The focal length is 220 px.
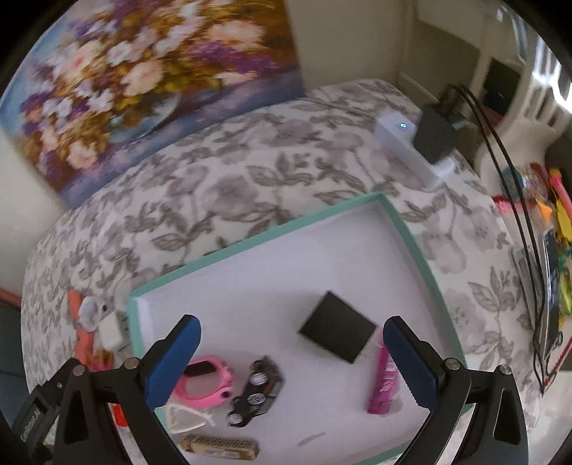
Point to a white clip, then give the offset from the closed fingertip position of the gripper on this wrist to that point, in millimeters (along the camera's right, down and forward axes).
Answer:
(186, 419), offset (-111, 141, 35)

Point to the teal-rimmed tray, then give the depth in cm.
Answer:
[404, 229], 18.0 cm

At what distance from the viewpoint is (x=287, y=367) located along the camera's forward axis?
6.88 inches

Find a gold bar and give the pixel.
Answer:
[220,445]

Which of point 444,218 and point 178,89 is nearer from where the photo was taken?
point 444,218

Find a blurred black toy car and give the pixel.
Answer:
(256,392)

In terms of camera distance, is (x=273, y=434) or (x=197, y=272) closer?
(x=273, y=434)

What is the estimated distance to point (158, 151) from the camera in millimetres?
322

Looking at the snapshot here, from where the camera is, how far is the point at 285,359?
0.582 ft

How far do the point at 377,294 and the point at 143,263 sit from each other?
27.4cm

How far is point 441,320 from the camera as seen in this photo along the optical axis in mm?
155

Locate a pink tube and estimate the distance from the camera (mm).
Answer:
(383, 383), 149 mm

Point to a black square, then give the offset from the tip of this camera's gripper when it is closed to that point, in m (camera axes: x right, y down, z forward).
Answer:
[338,331], offset (0.035, 0.023, 0.026)

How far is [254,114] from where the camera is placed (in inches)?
12.23

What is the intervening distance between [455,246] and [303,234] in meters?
0.17

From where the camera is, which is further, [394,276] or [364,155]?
[364,155]

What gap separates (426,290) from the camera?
171mm

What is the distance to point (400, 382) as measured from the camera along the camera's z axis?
153 millimetres

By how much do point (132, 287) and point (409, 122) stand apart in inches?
16.81

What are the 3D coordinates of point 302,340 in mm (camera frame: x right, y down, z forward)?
(11, 78, 182)

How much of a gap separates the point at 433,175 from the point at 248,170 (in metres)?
0.23

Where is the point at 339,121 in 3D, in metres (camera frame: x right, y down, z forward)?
(0.072, -0.191, 0.277)

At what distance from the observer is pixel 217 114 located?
1.000 ft
